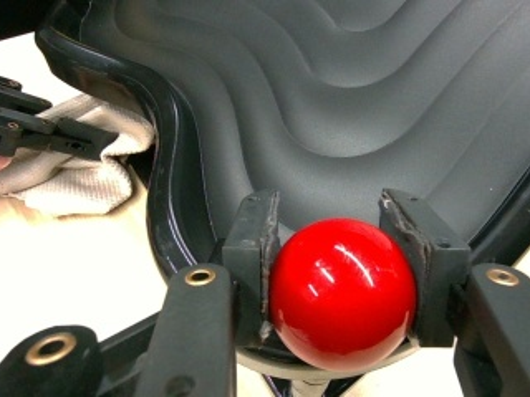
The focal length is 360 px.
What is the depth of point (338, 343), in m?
0.069
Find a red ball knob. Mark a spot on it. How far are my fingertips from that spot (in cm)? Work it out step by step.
Where the fingertips would meet: pixel (326, 219), depth ~ 11.2 cm
Red ball knob: pixel (343, 293), depth ~ 7.1 cm
Forward = object depth - fingertip depth = 7.1 - 11.2 = -4.1 cm
Right of the fingertips ~ 0.0 cm
Down from the fingertips ~ 1.2 cm
Straight-line distance = sqrt(forward**2 + right**2 + down**2) = sqrt((-4.1)**2 + 0.0**2 + 1.2**2) = 4.3 cm
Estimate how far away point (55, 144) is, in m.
0.242
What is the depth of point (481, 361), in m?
0.065
